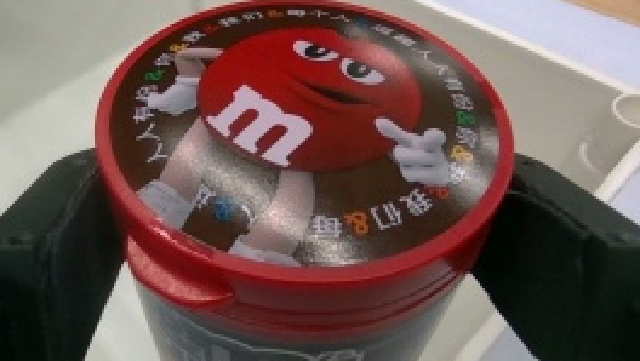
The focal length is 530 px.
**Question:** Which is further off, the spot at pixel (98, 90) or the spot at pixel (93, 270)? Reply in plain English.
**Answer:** I'd go with the spot at pixel (98, 90).

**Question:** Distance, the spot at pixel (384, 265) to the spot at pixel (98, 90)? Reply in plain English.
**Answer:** I'd say 29.9 centimetres.

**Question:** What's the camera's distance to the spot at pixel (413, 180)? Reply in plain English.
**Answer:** It's 7.4 centimetres away.

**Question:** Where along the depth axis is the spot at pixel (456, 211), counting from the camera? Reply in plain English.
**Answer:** Close to 7.2 centimetres.

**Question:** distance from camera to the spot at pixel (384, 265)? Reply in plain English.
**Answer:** Looks like 6.7 centimetres.

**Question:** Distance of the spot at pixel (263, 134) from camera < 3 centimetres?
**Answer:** No.

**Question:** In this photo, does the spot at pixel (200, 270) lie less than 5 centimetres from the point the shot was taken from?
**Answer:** No.

